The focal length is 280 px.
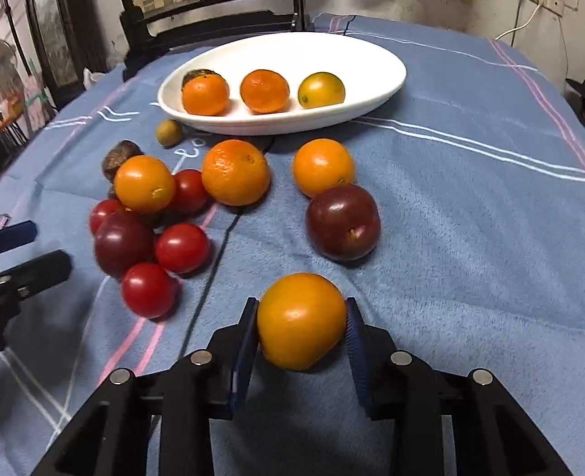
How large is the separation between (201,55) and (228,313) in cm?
32.7

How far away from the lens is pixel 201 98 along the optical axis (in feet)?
0.694

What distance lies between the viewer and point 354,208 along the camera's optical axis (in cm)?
12.6

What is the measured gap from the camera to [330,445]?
0.093 metres

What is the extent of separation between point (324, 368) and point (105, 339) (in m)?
0.123

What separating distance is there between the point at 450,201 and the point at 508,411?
143mm

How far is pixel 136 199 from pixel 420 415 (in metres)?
0.159

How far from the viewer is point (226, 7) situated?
34.03 inches

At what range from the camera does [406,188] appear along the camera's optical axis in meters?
0.171

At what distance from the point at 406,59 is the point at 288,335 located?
40.0 cm

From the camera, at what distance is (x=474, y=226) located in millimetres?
148

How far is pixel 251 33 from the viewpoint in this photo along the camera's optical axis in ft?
1.240

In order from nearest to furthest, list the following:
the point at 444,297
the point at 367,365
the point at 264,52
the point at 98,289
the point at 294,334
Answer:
the point at 367,365
the point at 294,334
the point at 444,297
the point at 98,289
the point at 264,52

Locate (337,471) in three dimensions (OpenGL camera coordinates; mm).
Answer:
(18, -99, -86)

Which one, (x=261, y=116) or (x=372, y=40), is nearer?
(x=261, y=116)

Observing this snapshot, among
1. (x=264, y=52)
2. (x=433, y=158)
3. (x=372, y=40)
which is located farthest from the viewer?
(x=372, y=40)

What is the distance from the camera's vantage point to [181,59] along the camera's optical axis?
1.298 ft

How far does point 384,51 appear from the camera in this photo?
254 millimetres

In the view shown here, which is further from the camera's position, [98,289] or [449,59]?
[449,59]

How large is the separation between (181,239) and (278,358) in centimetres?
8.0

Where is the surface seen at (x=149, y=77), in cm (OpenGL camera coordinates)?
(-24.1, 26.6, -36.5)

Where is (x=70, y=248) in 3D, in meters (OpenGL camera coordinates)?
(-0.182, -0.009, -0.175)

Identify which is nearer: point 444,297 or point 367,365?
point 367,365
